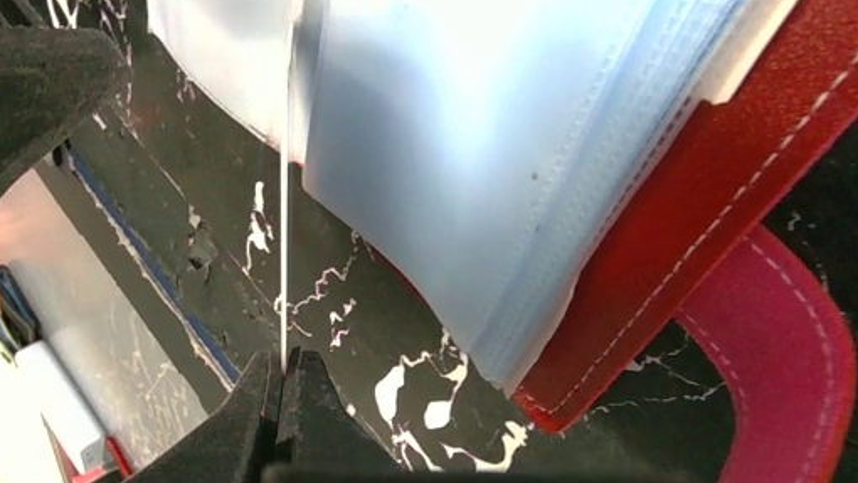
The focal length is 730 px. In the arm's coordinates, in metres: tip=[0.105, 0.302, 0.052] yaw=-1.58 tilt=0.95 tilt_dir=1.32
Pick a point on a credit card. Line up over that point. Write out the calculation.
Credit card: pixel (283, 254)
Going straight down, the gripper lands at: (424, 290)
Gap right in the picture ~ -0.056 m
Gap up in the picture ~ -0.022 m (as if seen from straight overhead; perspective puts the point's pixel above the landing spot)
Picture right, in the arm's axes = (cos(yaw), sin(yaw)) = (cos(-1.58), sin(-1.58)) = (-0.009, -1.000)
Picture up, in the arm's axes = (-sin(yaw), cos(yaw)) = (1.000, -0.009)
Move = gap right * picture right + gap up * picture up = -0.056 * (-0.009, -1.000) + (-0.022) * (1.000, -0.009) = (-0.021, 0.056) m
Target = tip + move = (0.105, 0.302) + (-0.021, 0.056) = (0.084, 0.358) m
Distance to move = sqrt((-0.021)**2 + 0.056**2) = 0.060 m
Lined up already (within 0.02 m)? 0.060 >= 0.02, so no
